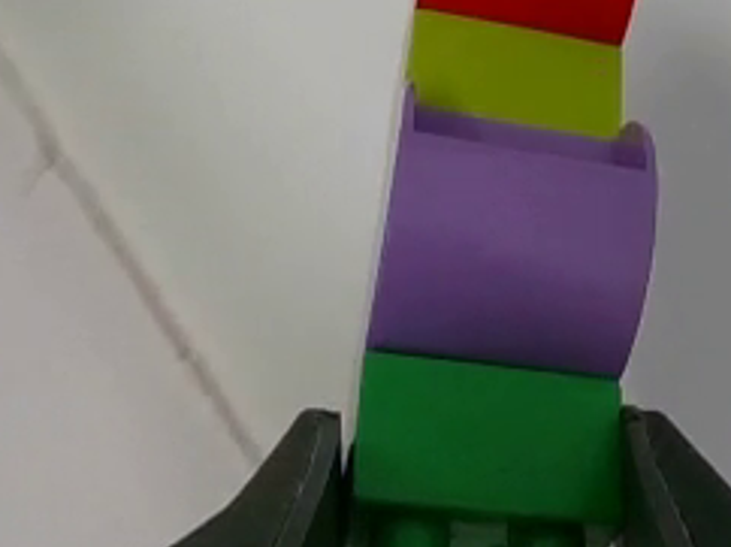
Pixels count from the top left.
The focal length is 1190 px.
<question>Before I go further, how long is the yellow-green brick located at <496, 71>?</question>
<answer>0.031 metres</answer>
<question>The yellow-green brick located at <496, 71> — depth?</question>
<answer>0.170 metres</answer>
